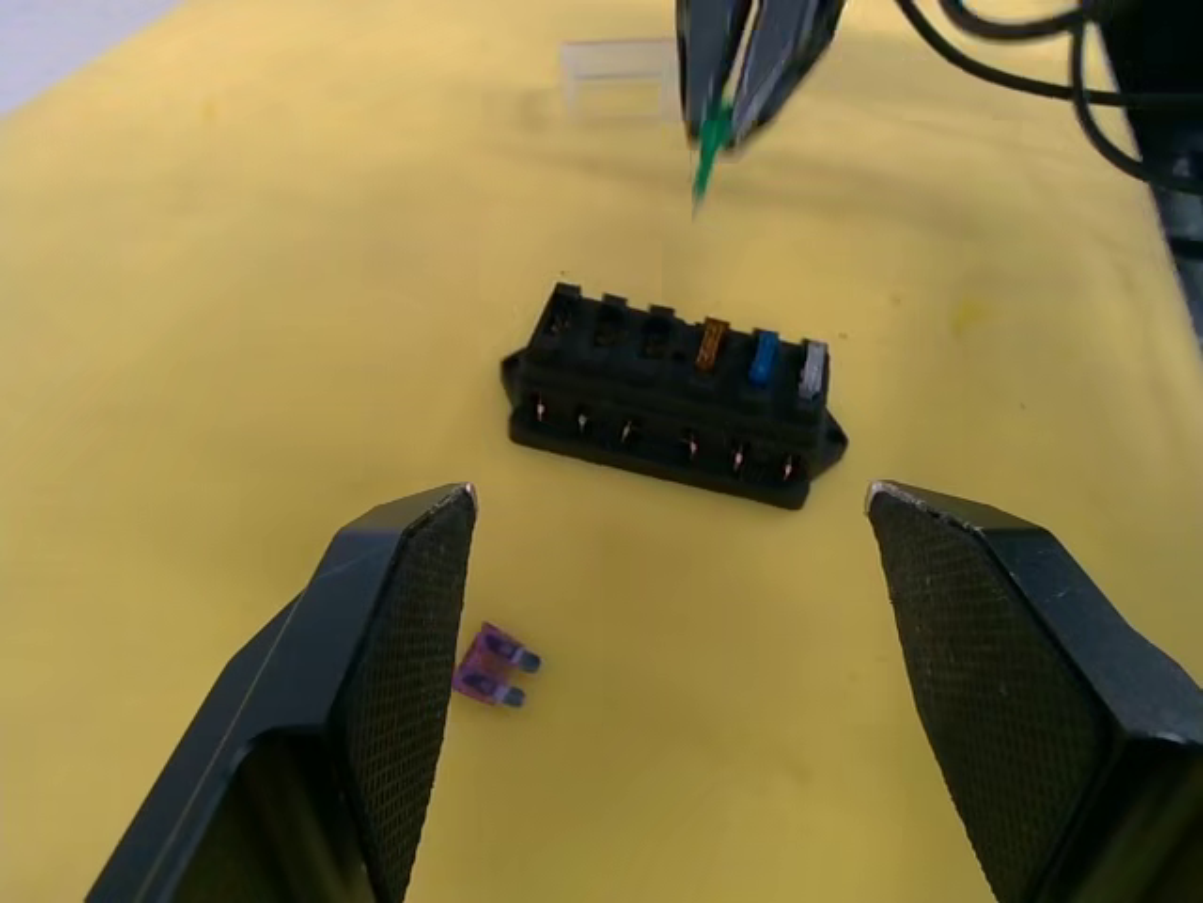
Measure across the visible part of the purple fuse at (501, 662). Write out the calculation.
Real span ~ 1.7 cm
Edges: (483, 700), (515, 636)
Span in pixels = sqrt((515 - 483)**2 + (700 - 636)**2) = 72 px
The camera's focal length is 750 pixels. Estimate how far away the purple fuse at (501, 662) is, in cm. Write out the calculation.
Distance from the camera = focal length * real span / span in pixels = 750 * 1.7 / 72 = 17.7 cm
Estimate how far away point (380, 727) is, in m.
0.06
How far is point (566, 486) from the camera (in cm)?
23.2
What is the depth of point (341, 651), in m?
0.06
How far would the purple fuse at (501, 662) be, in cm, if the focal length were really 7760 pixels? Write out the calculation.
Distance from the camera = focal length * real span / span in pixels = 7760 * 1.7 / 72 = 183.2 cm
